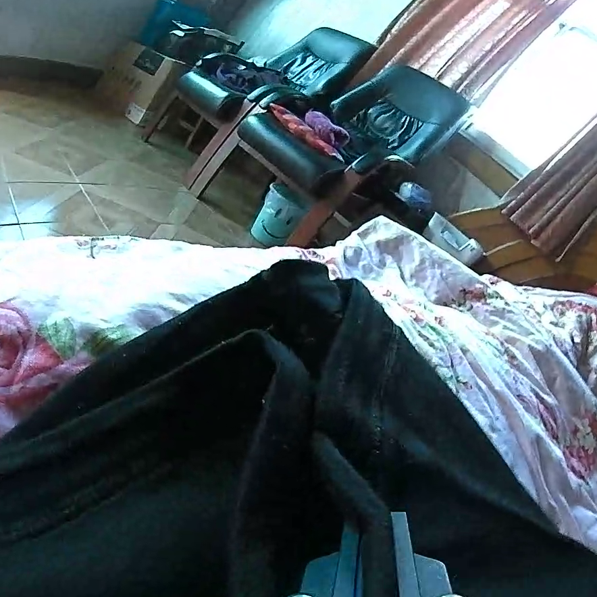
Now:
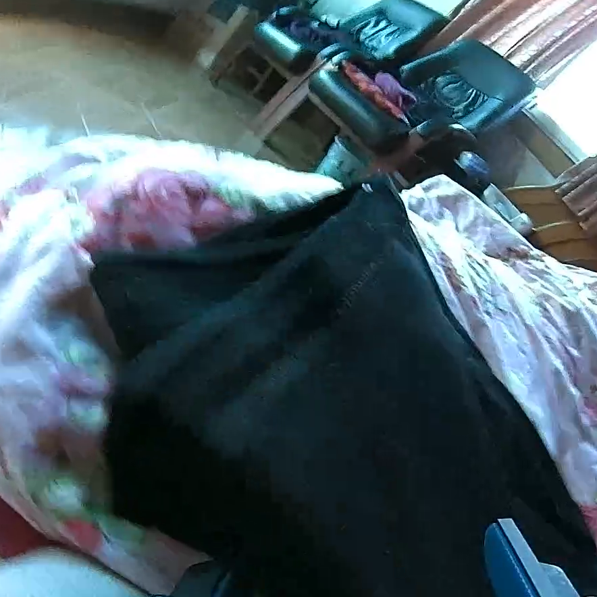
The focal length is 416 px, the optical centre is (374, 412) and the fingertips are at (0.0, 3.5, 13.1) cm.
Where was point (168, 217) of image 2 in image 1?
out of view
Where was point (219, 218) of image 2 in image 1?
[41, 378]
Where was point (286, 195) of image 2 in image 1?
[141, 311]
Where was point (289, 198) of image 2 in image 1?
[146, 315]
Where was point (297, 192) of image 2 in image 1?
[161, 302]
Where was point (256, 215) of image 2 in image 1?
[94, 359]
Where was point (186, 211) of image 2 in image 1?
out of view
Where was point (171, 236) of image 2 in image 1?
out of view
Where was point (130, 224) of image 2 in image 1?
out of view
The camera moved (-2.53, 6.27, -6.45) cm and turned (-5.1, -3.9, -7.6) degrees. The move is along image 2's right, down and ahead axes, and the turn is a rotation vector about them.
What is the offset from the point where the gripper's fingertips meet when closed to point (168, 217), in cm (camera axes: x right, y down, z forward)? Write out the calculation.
In image 1: out of view, so can't triangulate
Depth by eye ≈ 16.4 cm
Right of the camera ≈ -9.8 cm
Down from the camera ≈ -9.3 cm
From the fingertips = (right, down, depth) - fingertips = (-9.8, -9.3, 16.4) - (0.0, 3.5, 13.1) = (-9.8, -12.8, 3.3) cm
Between the fingers? no
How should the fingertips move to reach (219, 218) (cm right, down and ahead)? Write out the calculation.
In image 1: (41, 378)
Lens distortion: too large to triangulate
Depth by eye ≈ 18.0 cm
Right of the camera ≈ -7.7 cm
Down from the camera ≈ -9.7 cm
From the fingertips = (right, down, depth) - fingertips = (-7.7, -9.7, 18.0) - (0.0, 3.5, 13.1) = (-7.7, -13.2, 4.9) cm
Between the fingers? no
